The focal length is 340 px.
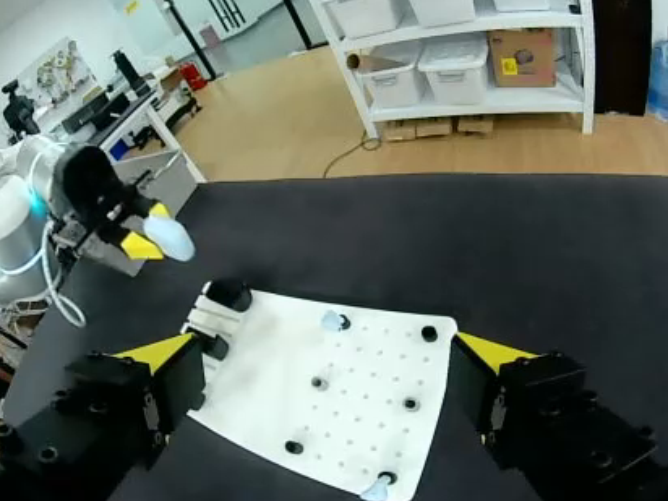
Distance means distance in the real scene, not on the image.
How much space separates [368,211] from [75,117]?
2.253 m

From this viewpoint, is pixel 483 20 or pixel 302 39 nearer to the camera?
pixel 483 20

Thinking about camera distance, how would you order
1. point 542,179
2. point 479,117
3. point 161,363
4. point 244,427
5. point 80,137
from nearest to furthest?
point 161,363 → point 244,427 → point 542,179 → point 479,117 → point 80,137

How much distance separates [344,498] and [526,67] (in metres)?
1.689

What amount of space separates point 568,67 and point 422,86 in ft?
2.809

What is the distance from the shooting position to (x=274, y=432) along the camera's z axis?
26.5 centimetres

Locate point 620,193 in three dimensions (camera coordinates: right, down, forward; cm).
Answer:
(30.1, -5.1, 26.4)

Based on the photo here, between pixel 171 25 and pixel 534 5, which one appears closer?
pixel 534 5

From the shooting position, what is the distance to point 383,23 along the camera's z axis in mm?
1210

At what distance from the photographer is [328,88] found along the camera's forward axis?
245.4 cm

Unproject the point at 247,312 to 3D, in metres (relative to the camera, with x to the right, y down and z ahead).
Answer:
(-0.093, 0.068, 0.361)

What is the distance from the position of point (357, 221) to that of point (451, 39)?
1.498 m

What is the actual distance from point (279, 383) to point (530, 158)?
4.728 ft

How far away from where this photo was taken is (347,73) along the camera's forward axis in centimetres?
148.3

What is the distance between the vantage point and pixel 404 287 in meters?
0.316

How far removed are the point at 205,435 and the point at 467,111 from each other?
158.9 cm

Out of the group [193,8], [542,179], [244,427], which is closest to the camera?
[244,427]

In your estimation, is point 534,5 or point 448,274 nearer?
point 448,274

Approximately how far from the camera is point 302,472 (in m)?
0.235

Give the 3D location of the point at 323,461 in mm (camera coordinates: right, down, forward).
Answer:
(-8, 168, 236)

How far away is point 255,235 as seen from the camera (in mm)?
448

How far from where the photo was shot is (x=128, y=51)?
12.819ft

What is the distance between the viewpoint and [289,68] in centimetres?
313.7
